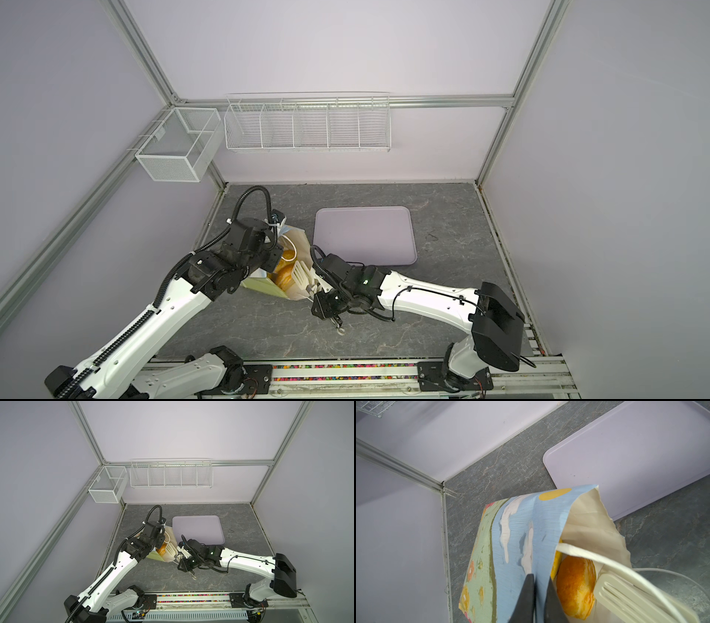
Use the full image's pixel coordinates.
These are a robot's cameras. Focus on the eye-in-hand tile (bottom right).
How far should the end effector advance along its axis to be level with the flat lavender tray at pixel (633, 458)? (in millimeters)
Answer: 273 millimeters from the fingertips.
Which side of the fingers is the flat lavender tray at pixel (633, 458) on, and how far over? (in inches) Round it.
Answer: Approximately 10 inches to the right.
